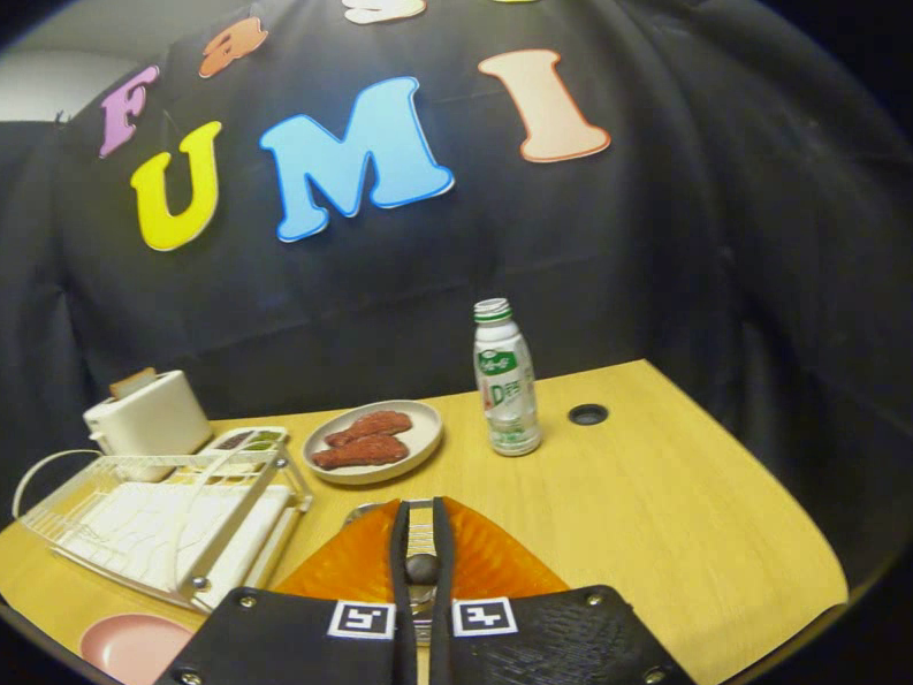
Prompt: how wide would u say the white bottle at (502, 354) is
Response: 58 millimeters.

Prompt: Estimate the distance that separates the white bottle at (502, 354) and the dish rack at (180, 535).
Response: 444 millimeters.

